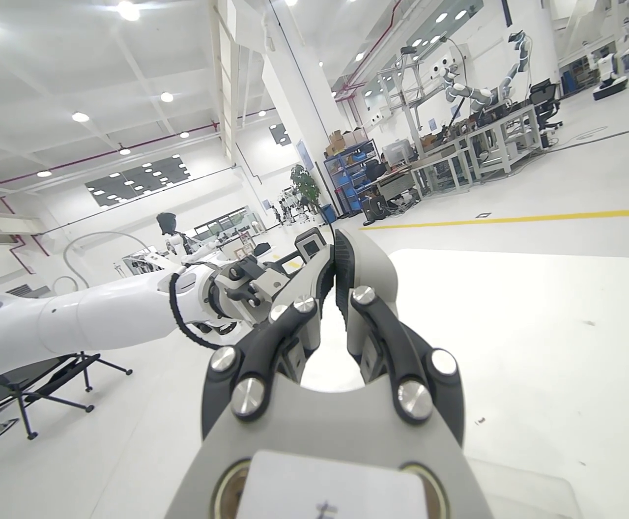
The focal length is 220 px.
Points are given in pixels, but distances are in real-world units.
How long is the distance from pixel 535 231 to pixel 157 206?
7664 mm

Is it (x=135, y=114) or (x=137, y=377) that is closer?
(x=137, y=377)

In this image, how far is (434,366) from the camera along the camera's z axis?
6.7cm

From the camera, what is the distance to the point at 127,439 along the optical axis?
1555 millimetres

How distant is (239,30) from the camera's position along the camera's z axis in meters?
3.447

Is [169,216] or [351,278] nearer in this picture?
[351,278]

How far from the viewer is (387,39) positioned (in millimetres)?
5483

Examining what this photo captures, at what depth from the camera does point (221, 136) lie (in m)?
6.428

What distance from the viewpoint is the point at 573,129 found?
11.856ft

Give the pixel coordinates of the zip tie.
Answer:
(332,231)

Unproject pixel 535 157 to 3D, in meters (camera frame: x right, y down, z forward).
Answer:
(3.032, -1.278, 3.282)

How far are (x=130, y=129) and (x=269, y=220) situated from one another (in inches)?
152.20

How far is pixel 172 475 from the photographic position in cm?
113.2

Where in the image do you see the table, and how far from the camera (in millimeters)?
(491,305), 391 millimeters

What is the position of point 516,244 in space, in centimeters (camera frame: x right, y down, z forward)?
(140.9, 1.2, 168.5)

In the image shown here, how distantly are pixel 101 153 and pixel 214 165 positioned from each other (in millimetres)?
2502

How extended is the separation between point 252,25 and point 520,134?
4.544 meters

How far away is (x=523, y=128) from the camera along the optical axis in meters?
3.402

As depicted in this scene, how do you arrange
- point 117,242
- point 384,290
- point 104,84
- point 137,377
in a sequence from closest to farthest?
point 384,290
point 137,377
point 104,84
point 117,242
